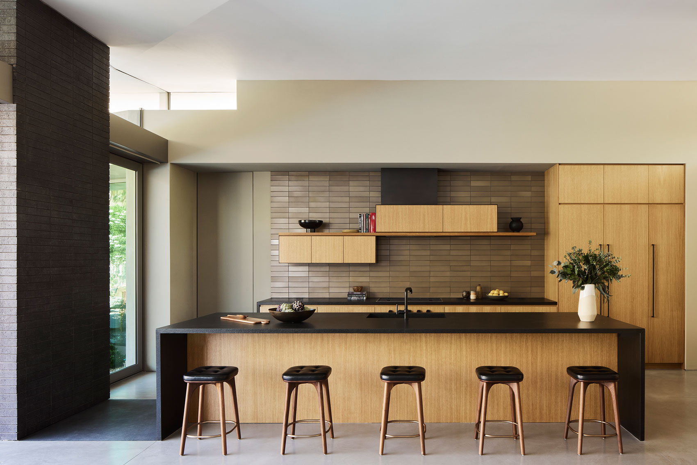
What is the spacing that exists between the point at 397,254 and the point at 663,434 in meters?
3.41

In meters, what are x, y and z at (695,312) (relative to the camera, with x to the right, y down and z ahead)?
(4.21, 0.97, 5.64)

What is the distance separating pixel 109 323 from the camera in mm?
4629

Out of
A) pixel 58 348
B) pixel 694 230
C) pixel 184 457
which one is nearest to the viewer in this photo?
pixel 184 457

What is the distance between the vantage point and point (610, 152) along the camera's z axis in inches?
220

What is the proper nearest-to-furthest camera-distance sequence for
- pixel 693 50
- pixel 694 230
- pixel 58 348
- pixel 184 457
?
pixel 184 457
pixel 58 348
pixel 693 50
pixel 694 230

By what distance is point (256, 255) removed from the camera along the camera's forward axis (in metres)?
6.30

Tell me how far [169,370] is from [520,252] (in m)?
4.53

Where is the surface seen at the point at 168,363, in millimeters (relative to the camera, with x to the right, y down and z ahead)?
(-1395, 1017, 3602)

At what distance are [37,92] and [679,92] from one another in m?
6.75

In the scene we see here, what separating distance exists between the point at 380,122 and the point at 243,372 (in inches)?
131

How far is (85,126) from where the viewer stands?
166 inches

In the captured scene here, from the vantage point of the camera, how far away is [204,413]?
390 cm

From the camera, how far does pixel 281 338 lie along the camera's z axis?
3.86m

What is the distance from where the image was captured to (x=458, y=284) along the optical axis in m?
6.20

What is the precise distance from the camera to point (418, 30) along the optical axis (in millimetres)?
4289

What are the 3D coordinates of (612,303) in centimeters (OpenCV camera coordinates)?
(321, 86, 566)

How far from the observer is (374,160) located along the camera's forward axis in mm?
5633

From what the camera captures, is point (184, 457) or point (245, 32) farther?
point (245, 32)

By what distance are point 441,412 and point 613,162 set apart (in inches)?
149

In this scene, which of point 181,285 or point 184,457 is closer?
point 184,457

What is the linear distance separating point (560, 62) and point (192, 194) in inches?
186

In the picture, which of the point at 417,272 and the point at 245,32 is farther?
the point at 417,272
